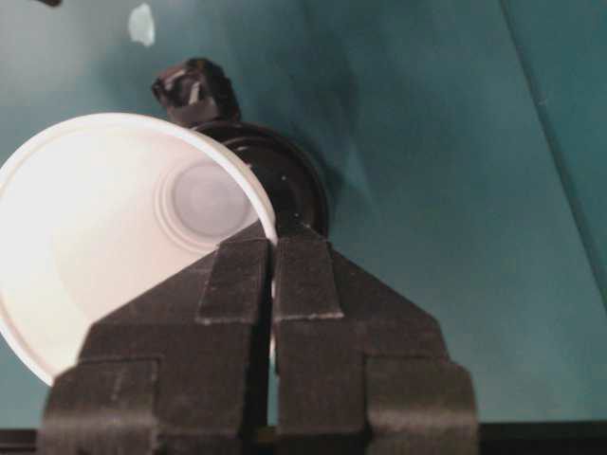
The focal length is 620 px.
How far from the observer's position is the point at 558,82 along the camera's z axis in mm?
273

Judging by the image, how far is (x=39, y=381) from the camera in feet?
1.043

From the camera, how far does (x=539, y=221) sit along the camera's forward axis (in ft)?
0.927

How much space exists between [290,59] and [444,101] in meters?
0.072

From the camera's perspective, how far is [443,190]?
0.285 metres

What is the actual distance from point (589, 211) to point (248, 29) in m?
0.176

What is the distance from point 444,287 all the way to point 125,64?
0.599 ft

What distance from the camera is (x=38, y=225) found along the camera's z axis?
17.8 centimetres

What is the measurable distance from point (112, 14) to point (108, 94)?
1.42 inches

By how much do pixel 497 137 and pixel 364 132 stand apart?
60mm

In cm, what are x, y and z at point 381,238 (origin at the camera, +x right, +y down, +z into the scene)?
(3.9, 0.1, 29.0)

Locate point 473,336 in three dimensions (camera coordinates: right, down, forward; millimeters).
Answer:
(83, 48, 294)

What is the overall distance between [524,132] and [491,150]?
0.054 feet

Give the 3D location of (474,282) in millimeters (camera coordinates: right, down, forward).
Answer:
(82, 22, 290)

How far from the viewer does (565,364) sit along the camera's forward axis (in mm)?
292

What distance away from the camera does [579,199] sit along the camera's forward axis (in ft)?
0.919

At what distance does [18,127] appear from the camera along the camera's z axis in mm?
297

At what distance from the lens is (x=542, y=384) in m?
0.294
